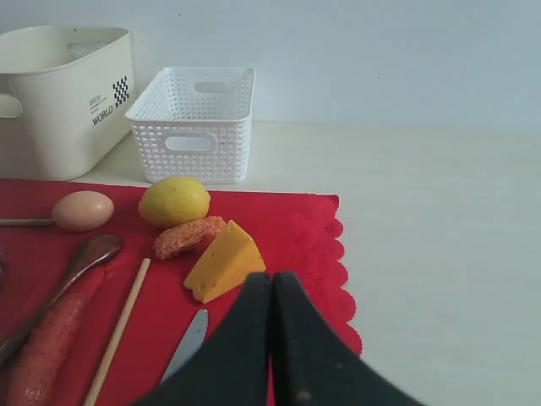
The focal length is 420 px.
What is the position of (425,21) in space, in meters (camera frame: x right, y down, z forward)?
(0.219, -0.230, 0.588)

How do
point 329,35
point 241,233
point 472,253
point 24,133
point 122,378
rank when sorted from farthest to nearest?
1. point 329,35
2. point 24,133
3. point 472,253
4. point 241,233
5. point 122,378

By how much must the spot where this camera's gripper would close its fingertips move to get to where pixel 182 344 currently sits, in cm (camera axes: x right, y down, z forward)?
(-6.8, 8.8, 20.1)

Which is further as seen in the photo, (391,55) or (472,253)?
(391,55)

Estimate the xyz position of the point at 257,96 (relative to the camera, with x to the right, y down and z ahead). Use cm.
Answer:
(-1.9, -14.6, 67.6)

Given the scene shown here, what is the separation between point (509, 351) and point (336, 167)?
299 mm

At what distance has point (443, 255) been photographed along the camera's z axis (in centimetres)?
41.2

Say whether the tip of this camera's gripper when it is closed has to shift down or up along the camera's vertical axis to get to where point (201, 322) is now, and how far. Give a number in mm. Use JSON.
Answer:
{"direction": "down", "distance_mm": 77}

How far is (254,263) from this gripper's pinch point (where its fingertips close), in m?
0.255

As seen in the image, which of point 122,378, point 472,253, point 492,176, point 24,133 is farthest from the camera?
point 492,176

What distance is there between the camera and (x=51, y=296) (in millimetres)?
356

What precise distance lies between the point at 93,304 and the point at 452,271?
324 millimetres

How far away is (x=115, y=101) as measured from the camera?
22.90 inches

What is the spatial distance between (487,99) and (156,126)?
1.607 ft

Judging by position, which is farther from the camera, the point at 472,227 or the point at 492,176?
the point at 492,176

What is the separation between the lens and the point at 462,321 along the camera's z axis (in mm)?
344

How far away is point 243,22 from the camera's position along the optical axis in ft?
2.032

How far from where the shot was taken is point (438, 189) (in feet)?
1.693

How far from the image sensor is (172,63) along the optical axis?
0.666m

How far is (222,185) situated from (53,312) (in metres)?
0.250

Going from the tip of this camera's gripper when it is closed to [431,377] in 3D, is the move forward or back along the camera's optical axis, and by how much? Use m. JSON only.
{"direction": "forward", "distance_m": 0.182}

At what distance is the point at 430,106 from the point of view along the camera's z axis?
653mm

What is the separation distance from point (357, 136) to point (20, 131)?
45.2 centimetres

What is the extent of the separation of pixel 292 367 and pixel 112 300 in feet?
1.061

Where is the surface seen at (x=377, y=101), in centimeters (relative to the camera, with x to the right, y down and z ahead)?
(17.1, -13.4, 65.7)

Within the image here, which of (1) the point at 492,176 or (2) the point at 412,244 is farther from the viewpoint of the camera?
(1) the point at 492,176

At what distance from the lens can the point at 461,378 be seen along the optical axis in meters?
0.302
